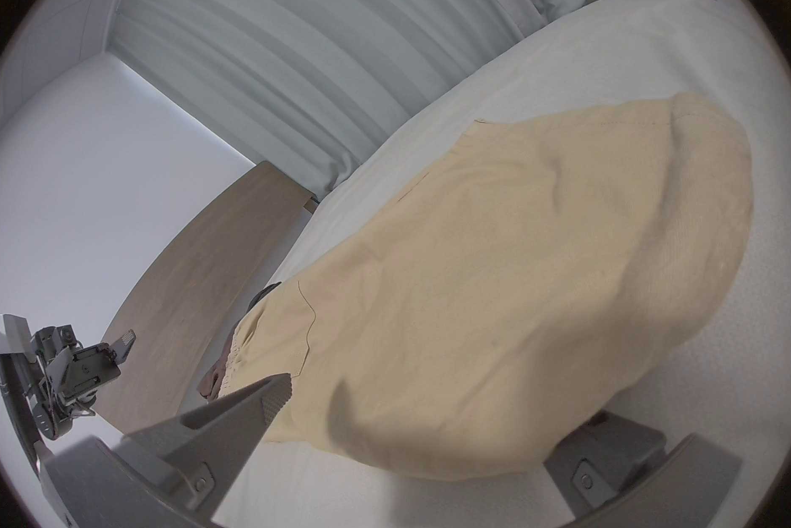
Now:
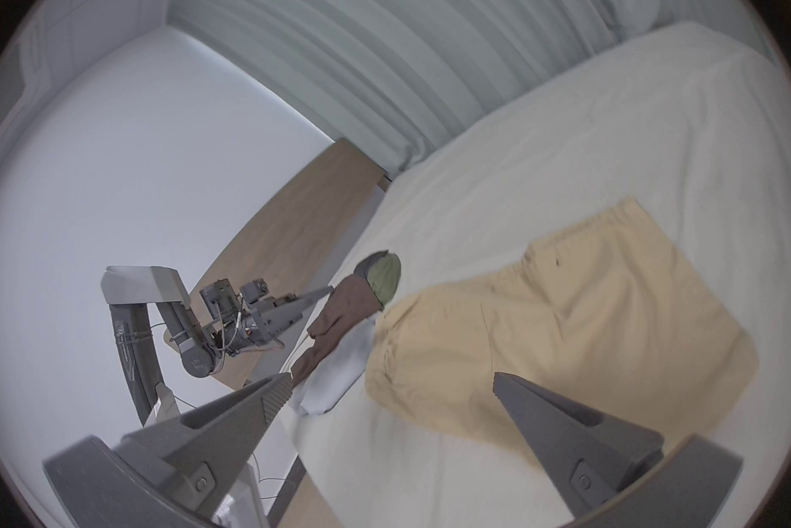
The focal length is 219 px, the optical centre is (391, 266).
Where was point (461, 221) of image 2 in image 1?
[349, 233]
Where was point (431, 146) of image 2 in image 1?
[357, 161]
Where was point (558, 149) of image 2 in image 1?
[473, 114]
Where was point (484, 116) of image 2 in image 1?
[409, 121]
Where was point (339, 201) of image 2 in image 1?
[258, 230]
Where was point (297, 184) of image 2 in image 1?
[210, 214]
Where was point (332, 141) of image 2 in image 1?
[253, 165]
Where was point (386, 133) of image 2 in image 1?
[308, 151]
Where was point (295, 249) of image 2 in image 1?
[206, 288]
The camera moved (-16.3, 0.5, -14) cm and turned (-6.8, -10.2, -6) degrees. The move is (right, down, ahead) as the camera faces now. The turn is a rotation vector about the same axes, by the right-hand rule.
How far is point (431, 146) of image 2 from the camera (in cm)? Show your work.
Match in image 1: (357, 161)
Lens distortion: too large to triangulate
Depth by eye ≈ 119.2 cm
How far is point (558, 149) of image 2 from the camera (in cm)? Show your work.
Match in image 1: (473, 114)
Lens distortion: too large to triangulate
Depth by eye ≈ 36.7 cm
